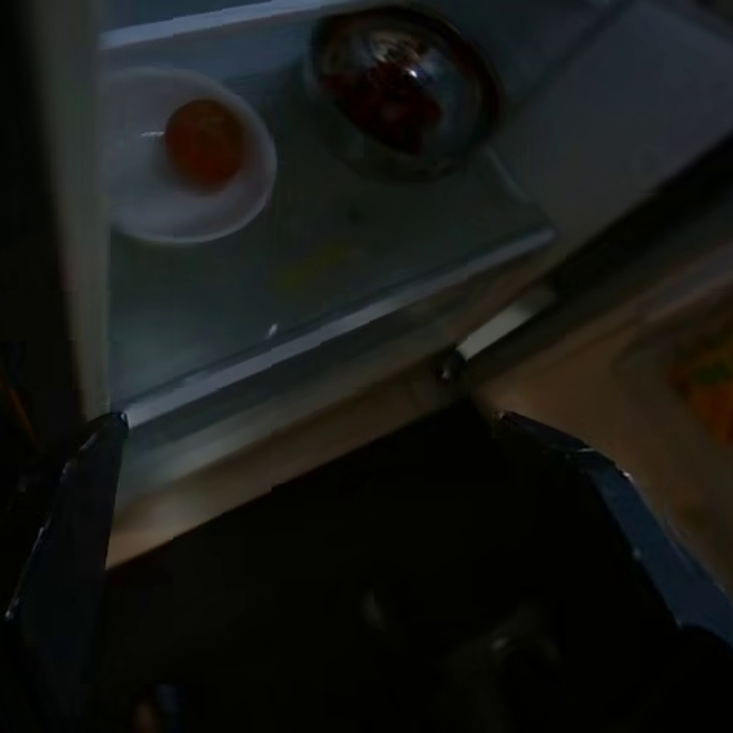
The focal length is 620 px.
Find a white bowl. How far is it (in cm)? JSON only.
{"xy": [157, 207], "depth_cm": 45.9}
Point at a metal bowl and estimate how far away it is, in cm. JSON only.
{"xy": [405, 95], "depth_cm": 55.9}
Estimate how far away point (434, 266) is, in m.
0.552
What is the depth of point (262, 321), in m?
0.491
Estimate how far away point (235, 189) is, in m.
0.482
